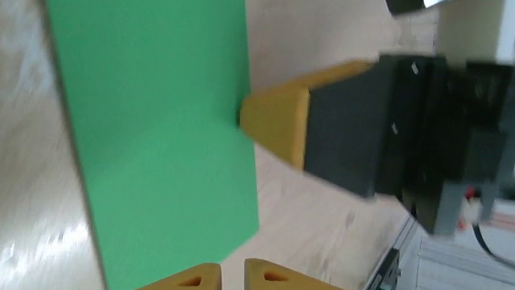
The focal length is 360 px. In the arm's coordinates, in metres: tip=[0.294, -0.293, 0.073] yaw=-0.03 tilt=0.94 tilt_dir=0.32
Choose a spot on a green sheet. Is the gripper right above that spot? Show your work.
Green sheet: at (146, 2)
Going straight down, the gripper lands at: (106, 224)
Offset right in the picture ≈ 0.019 m
Offset up in the picture ≈ 0.079 m
Picture right, in the arm's axes = (cos(yaw), sin(yaw)) = (cos(-0.03), sin(-0.03)) = (1.000, -0.030)
Picture up, in the arm's axes = (-sin(yaw), cos(yaw)) = (0.030, 1.000)
Move = offset right × picture right + offset up × picture up = 0.019 × (1.000, -0.030) + 0.079 × (0.030, 1.000) = (0.021, 0.078) m
Goal = tip + move = (0.294, -0.293) + (0.021, 0.078) = (0.315, -0.215) m
Length of the move = √(0.021² + 0.078²) = 0.081 m
Lined up (within 0.02 m)? 0.081 ≥ 0.02, so no
